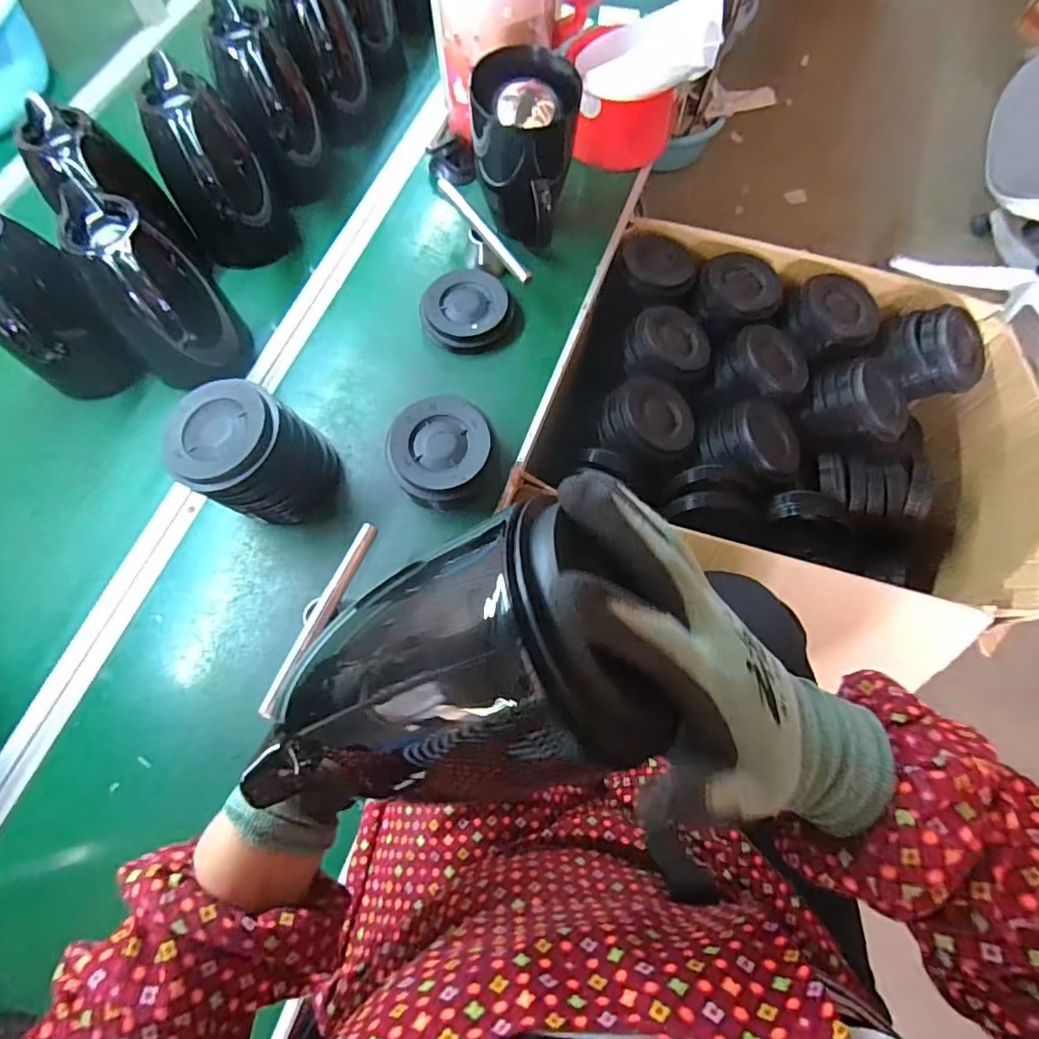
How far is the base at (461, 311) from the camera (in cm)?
73.0
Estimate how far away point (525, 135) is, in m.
0.64
